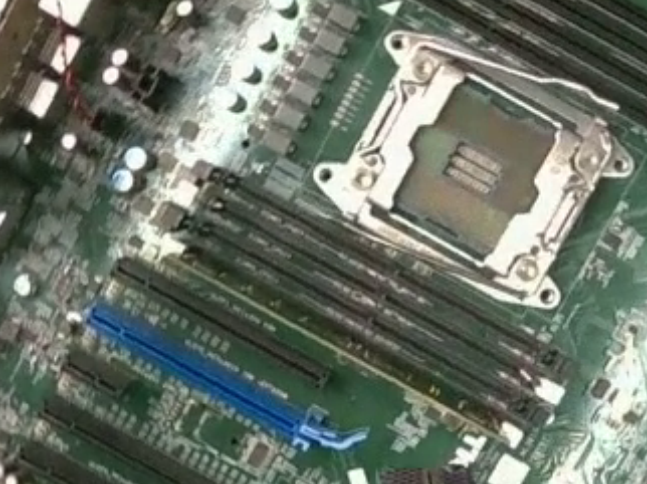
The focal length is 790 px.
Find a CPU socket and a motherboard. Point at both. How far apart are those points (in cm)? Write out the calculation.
CPU socket: at (475, 167), depth ≈ 29.5 cm
Motherboard: at (384, 203), depth ≈ 29.3 cm
Gap in the image plane ≈ 3.6 cm
Depth gap = 29.5 − 29.3 = 0.2 cm
Straight-line distance = √(gap in the image plane² + depth gap²) = √(3.6² + 0.2²) = 3.6 cm
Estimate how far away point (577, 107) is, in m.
0.293
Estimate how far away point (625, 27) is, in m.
0.291
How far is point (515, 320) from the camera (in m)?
0.299
